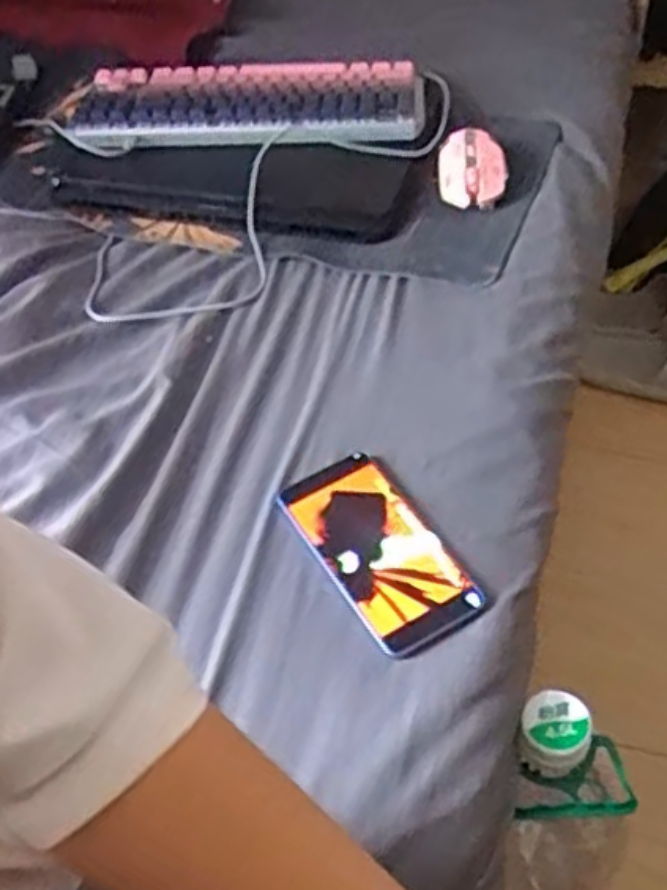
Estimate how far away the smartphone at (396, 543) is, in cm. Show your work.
Edge pixels: (322, 468), (445, 638)
Real span parallel to the image plane ≈ 15.1 cm
Span in pixels = √((445 − 322)² + (638 − 468)²) = 210 px
Focal length ≈ 910 px
Distance = focal length × real span / span in pixels = 910 × 15.1 / 210 = 65.4 cm
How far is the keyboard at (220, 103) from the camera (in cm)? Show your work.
Edge pixels: (64, 114), (426, 100)
Real span parallel to the image plane ≈ 38.4 cm
Span in pixels = √((426 − 64)² + (114 − 100)²) = 362 px
Distance = focal length × real span / span in pixels = 910 × 38.4 / 362 = 96.5 cm
